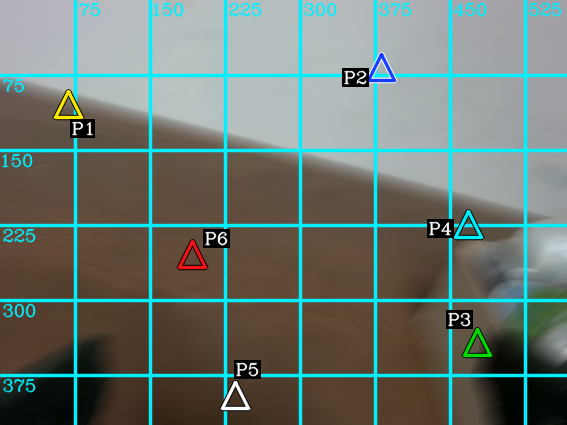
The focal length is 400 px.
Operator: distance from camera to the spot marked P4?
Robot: 56.3 centimeters.
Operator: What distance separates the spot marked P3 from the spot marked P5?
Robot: 16.9 centimeters.
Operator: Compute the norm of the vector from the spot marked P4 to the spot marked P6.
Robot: 40.0 centimeters.
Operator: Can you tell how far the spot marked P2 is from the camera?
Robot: 54.0 centimeters.
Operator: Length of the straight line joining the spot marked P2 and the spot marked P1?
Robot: 46.2 centimeters.
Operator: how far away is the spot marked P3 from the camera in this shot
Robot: 27.0 centimeters.
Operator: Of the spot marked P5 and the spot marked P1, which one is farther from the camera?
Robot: The spot marked P1.
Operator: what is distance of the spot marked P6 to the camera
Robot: 37.2 centimeters.
